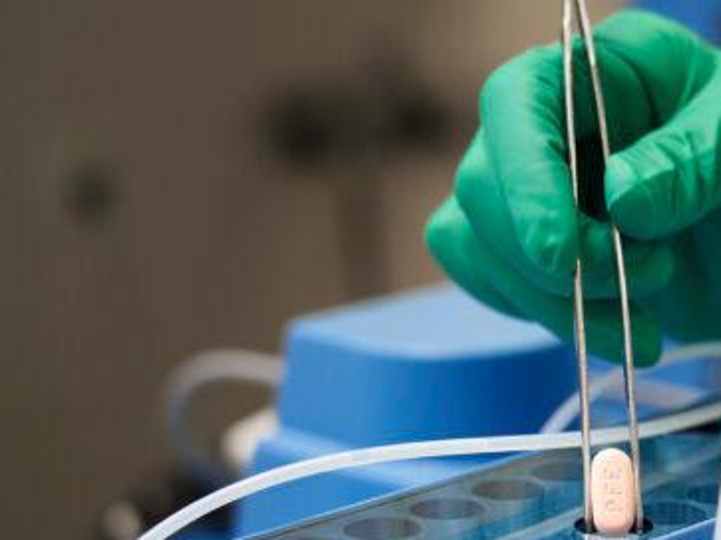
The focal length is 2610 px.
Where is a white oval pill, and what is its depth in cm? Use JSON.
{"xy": [612, 493], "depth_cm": 68.3}
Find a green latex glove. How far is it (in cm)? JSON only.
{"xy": [698, 200], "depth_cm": 74.7}
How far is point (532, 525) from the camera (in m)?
0.699
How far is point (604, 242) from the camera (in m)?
0.733
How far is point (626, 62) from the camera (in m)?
0.801
